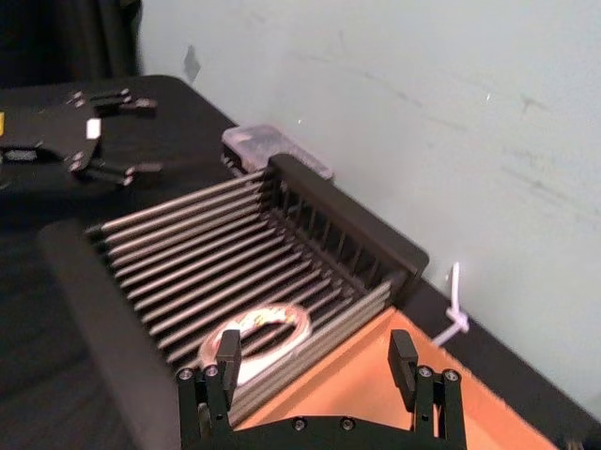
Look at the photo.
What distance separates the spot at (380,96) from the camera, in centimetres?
40.9 centimeters
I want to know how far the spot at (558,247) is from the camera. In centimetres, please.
31.8 centimeters
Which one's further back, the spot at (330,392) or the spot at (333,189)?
The spot at (333,189)
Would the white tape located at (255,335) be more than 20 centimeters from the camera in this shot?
Yes
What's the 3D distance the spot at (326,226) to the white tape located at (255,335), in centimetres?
13.1 centimeters
